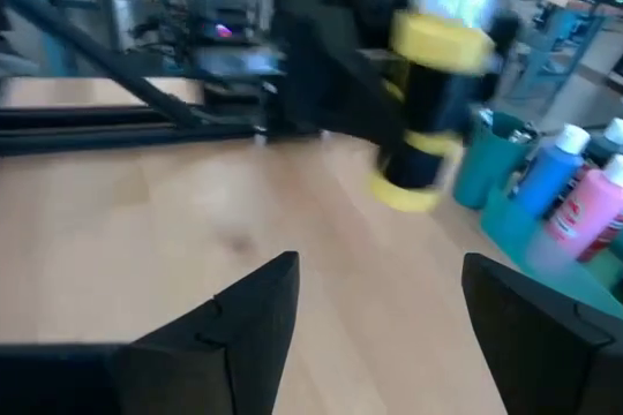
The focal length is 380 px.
How deep is the bottle at (557, 160) relative to the fingertips, in the gripper's pointing direction? A rough figure will do. Tell me briefly.
=> 31 centimetres forward.
If the hand keeps moving straight where it points, how far until the fingertips are level with the white cap at (622, 171)? A rough figure will do. Tell me briefly.
=> Estimated 27 centimetres.
Do I correct left or right to get aligned with the bottle at (557, 160)? Tell me briefly.
=> Looks like right.
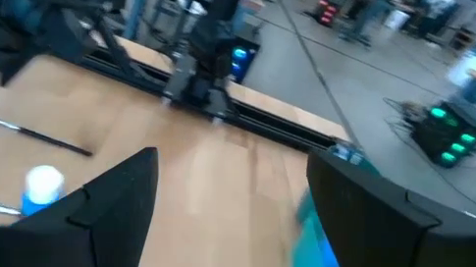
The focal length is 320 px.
How deep is the white cap at (43, 179) relative to the fingertips, in the gripper's pointing direction? A rough figure will do. Tell me briefly.
=> 14 centimetres forward.
Do I correct left or right to get aligned with the white cap at (43, 179)? Tell me briefly.
=> Looks like left.
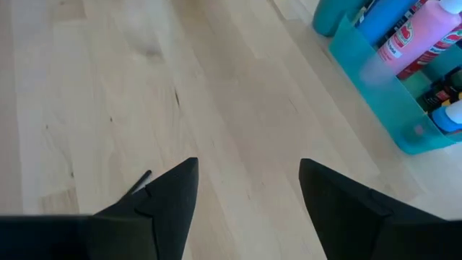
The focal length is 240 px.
How deep is the bottle at (437, 18) relative to the fingertips, in the gripper's pointing direction? A rough figure will do. Tell me briefly.
=> 23 centimetres forward.
Do I correct left or right to get aligned with the white cap at (455, 108)? Tell me briefly.
=> Looks like right.
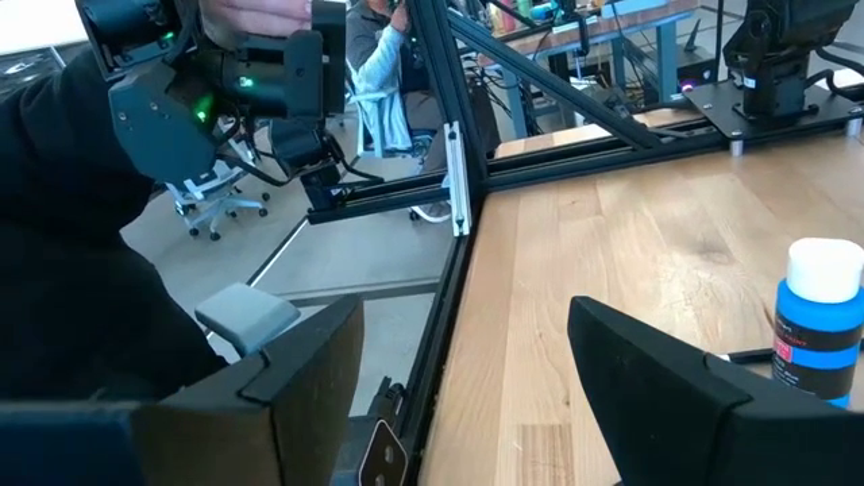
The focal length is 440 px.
How deep is the bottle at (820, 296) relative to the fingertips, in the gripper's pointing direction? A rough figure will do. Tell me briefly.
=> 9 centimetres forward.
Do I correct left or right to get aligned with the bottle at (820, 296)? Tell me briefly.
=> Looks like right.
